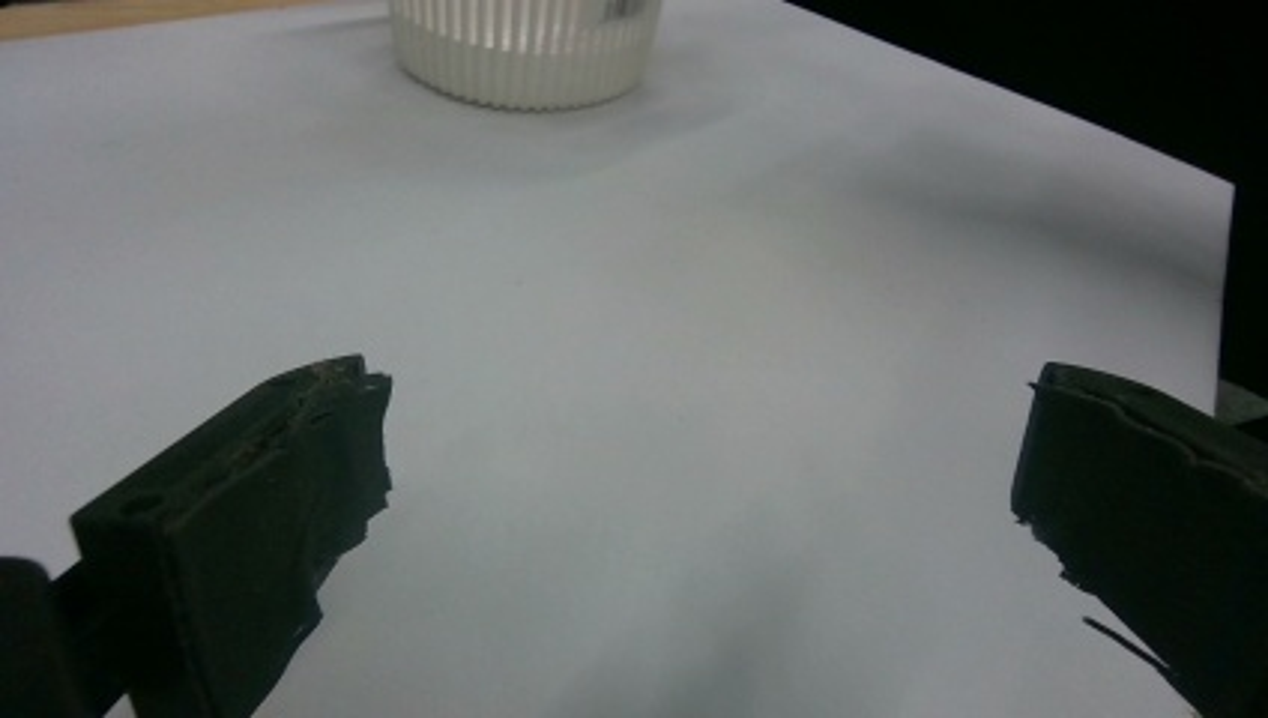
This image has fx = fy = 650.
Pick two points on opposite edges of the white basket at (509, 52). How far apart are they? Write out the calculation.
Real span: about 13.3 cm
Edges: (399, 55), (647, 55)
Apparent span = 647 - 399 = 248 px
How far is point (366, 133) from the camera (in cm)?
29.7
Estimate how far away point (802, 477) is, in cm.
19.7
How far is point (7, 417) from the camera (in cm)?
16.4
